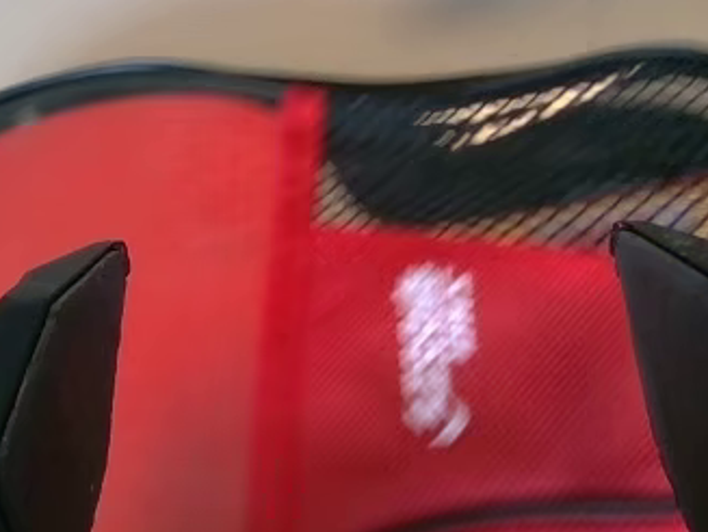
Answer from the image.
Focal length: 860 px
farther of the spot at pixel (704, 388) and the spot at pixel (120, 50) = spot at pixel (120, 50)
the spot at pixel (373, 489)/the spot at pixel (230, 1) closer to camera = spot at pixel (373, 489)
distance camera to the spot at pixel (572, 293) (centimetres) = 19.9
the spot at pixel (609, 511) to the spot at pixel (572, 293) dist (centimetres) = 4.9
the spot at pixel (609, 511) camera range (centimetres) = 17.7
the spot at pixel (704, 388) → the spot at pixel (373, 489) length (centimetres) = 9.9
